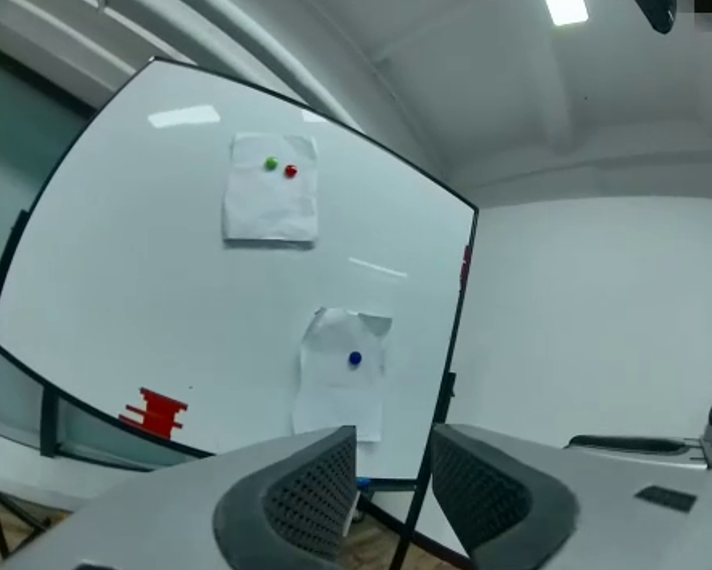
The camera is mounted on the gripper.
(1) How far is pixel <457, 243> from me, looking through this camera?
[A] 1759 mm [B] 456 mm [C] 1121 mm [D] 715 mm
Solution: [D]
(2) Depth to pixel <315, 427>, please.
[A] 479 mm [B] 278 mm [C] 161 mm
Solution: [A]
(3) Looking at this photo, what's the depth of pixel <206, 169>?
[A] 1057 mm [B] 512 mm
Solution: [B]
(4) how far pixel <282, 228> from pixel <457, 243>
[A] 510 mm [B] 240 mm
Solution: [A]
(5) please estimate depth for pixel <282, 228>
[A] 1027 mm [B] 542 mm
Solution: [B]
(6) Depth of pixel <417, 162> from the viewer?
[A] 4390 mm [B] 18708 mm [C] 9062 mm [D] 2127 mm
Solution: [D]
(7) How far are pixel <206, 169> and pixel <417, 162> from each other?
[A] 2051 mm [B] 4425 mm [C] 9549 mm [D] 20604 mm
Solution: [A]
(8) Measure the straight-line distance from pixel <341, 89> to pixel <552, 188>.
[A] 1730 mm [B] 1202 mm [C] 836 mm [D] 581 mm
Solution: [A]
